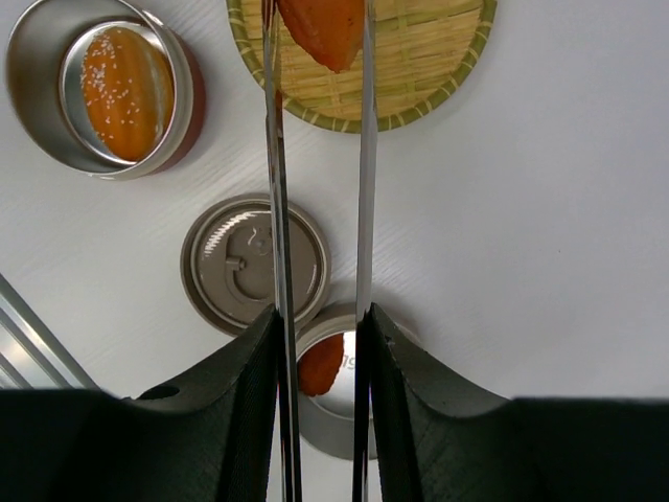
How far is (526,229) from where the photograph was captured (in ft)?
1.049

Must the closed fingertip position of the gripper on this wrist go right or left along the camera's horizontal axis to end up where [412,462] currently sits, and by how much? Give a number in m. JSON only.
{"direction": "right", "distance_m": 0.017}

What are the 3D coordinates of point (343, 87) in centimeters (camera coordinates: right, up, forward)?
(0.6, 11.8, 28.8)

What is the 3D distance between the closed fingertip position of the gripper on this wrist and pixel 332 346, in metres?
0.186

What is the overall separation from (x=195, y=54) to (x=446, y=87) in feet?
0.597

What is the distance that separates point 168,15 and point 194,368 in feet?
0.972

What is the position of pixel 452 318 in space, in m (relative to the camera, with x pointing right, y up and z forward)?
(0.097, -0.053, 0.338)

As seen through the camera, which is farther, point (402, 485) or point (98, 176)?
point (98, 176)

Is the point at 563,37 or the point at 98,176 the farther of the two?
the point at 563,37

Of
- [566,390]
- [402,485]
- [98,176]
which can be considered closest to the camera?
[402,485]

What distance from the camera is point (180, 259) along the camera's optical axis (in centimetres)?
31.4

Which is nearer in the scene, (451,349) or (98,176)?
(98,176)

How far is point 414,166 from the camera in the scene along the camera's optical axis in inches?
12.25

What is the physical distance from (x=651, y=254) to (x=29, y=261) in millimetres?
505

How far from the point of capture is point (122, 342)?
350mm

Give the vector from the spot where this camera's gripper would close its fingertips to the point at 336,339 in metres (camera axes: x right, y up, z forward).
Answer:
(0.005, -0.047, 0.178)

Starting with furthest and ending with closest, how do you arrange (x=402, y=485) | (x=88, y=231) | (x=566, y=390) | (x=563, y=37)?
(x=566, y=390) → (x=88, y=231) → (x=563, y=37) → (x=402, y=485)

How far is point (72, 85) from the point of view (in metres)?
0.295

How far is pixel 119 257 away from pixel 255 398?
0.290 metres

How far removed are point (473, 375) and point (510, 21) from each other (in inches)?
10.86

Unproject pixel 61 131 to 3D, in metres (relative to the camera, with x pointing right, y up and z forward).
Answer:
(-0.197, 0.089, 0.291)

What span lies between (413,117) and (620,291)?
22.2 centimetres

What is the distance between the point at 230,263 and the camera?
325mm

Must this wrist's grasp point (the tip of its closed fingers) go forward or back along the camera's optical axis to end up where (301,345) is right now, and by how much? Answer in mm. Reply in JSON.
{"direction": "forward", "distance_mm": 147}

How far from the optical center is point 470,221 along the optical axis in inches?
12.57

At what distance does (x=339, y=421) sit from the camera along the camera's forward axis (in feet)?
1.134

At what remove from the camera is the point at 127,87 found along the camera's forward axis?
0.831 ft
